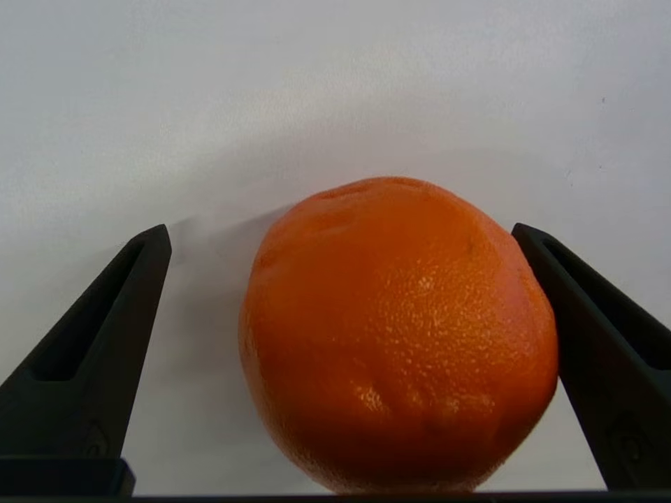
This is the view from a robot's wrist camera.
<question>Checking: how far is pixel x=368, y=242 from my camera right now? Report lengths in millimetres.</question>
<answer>80 mm.</answer>
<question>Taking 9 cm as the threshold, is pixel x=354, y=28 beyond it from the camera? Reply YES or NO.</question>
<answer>YES.</answer>
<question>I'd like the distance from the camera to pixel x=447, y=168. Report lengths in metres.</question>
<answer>0.151 m.</answer>
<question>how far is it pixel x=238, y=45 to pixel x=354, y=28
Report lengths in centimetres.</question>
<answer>3.6 cm.</answer>
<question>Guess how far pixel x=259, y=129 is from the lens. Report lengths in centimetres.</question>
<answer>13.9 cm.</answer>
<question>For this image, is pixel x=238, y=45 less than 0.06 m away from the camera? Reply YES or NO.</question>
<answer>NO.</answer>
